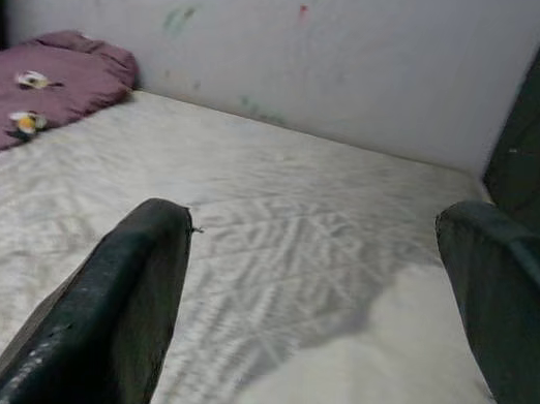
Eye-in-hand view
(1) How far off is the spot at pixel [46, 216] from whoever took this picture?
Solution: 0.803 metres
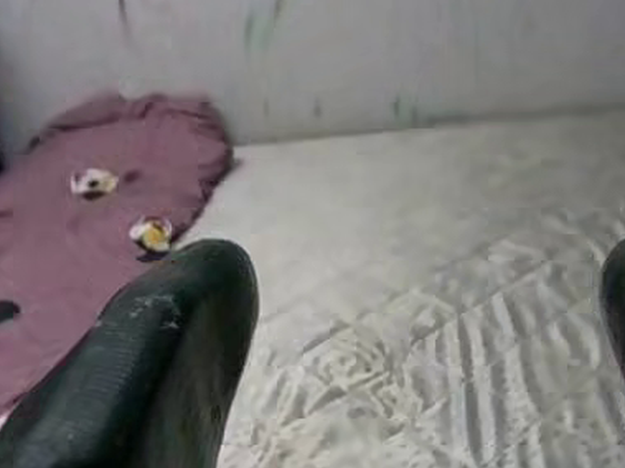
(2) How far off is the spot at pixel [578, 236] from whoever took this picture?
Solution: 0.937 metres
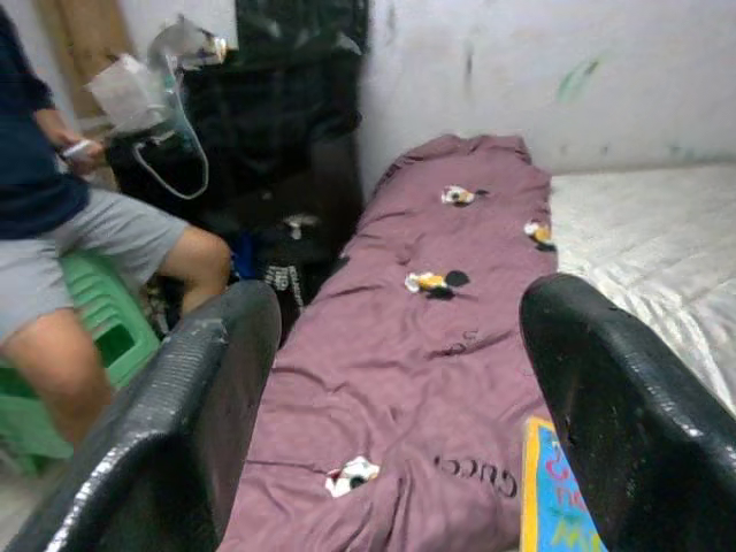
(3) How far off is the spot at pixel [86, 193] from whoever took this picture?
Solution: 1.014 metres
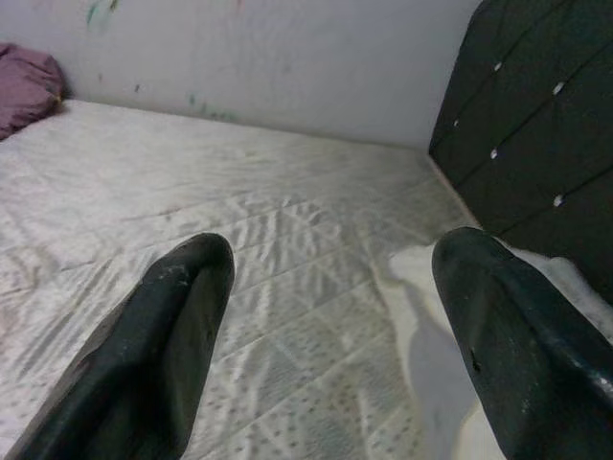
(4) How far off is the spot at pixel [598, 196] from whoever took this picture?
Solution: 0.624 metres
